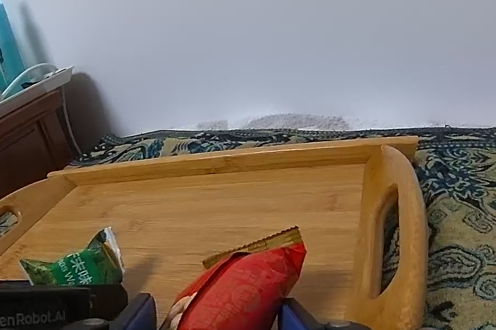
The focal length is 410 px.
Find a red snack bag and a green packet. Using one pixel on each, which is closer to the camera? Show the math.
Red snack bag: at (216, 325), depth: about 12.0 cm
Green packet: at (95, 265), depth: about 21.8 cm
Compare the depths: 12.0 < 21.8
Answer: red snack bag
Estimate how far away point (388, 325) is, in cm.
13.4
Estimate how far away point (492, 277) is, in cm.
17.0
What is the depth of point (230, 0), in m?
0.453
